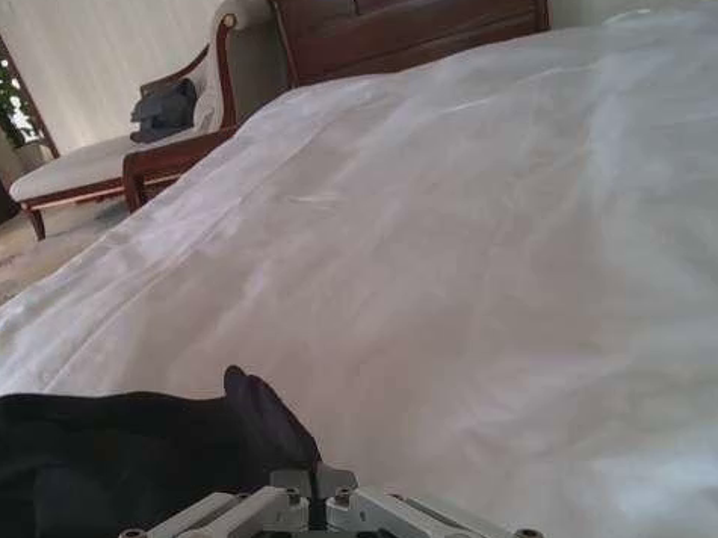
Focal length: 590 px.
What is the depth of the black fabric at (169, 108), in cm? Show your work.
Actual size ≈ 34.2 cm
Edge pixels: (138, 122), (195, 98)
Apparent size = √((195 − 138)² + (122 − 98)²) = 62 px
Distance from the camera = focal length × actual size ÷ apparent size = 590 × 34.2 ÷ 62 = 325.5 cm
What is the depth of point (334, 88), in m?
1.25
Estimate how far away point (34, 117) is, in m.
4.15
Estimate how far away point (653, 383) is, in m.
0.29
